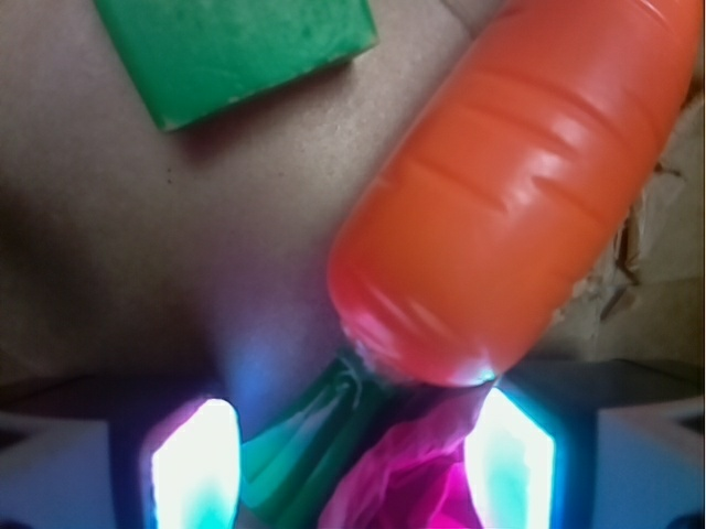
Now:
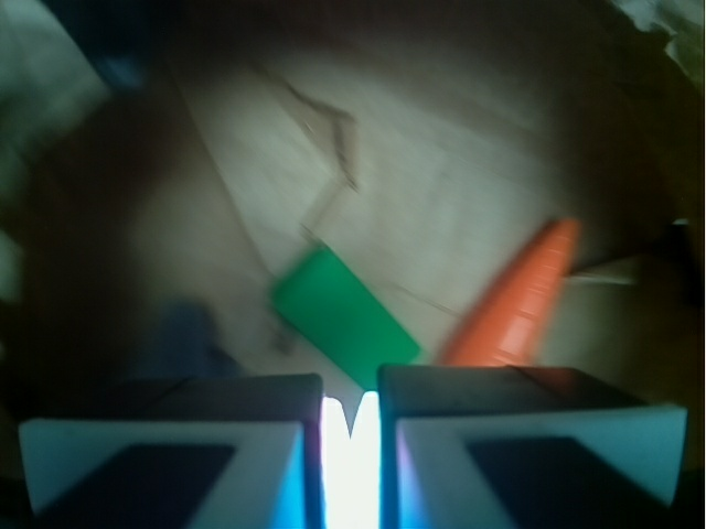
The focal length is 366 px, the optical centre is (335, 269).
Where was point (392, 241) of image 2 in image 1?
out of view
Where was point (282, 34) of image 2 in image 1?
out of view
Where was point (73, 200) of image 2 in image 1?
out of view
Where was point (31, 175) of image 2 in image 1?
out of view
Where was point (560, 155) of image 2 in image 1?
out of view
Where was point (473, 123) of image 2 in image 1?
out of view
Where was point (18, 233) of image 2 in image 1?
out of view
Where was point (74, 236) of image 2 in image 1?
out of view
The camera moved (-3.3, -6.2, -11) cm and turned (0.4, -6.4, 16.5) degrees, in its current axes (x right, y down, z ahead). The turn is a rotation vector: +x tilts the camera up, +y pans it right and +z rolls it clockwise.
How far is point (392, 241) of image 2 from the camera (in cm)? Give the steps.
Same point in image 1: out of view, so can't triangulate
Depth by eye ≈ 15.4 cm
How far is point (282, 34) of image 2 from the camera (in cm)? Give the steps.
Same point in image 1: out of view, so can't triangulate
Depth by eye ≈ 13.2 cm
